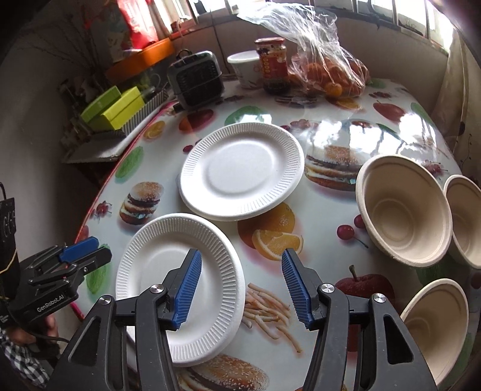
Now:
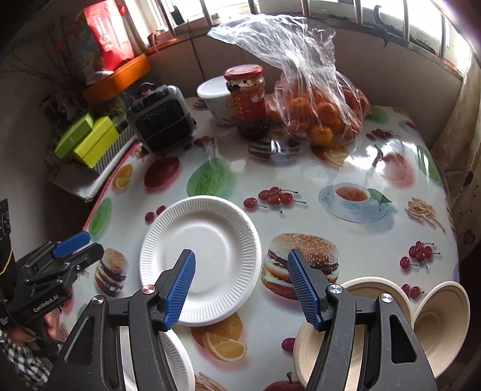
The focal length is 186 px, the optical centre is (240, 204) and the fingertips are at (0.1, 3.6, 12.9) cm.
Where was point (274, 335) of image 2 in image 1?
[328, 225]
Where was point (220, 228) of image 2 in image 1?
[262, 142]
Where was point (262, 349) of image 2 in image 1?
[319, 241]
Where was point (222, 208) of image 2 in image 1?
[263, 127]
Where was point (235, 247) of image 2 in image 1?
[278, 153]
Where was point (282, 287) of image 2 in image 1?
[324, 180]
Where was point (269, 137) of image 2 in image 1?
[291, 93]
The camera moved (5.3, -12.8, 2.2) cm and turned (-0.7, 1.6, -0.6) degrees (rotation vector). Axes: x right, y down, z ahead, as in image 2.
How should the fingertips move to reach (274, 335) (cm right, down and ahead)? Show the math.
In image 1: (328, 225)
Lens distortion: too large to triangulate
Estimated depth ~ 16.9 cm
Right of the camera ~ 3.8 cm
Down from the camera ~ 14.7 cm
From the fingertips = (right, down, depth) - fingertips = (3.8, 14.7, 16.9) - (0.1, 3.6, 12.9) = (3.7, 11.1, 4.0) cm
Would the fingertips close on that exact spot? no
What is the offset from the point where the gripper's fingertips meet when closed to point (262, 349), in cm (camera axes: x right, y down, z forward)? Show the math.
In image 1: (319, 241)
Lens distortion: too large to triangulate
Estimated depth ~ 16.2 cm
Right of the camera ~ 2.5 cm
Down from the camera ~ 16.3 cm
From the fingertips = (right, down, depth) - fingertips = (2.5, 16.3, 16.2) - (0.1, 3.6, 12.9) = (2.4, 12.7, 3.3) cm
Would the fingertips close on that exact spot? no
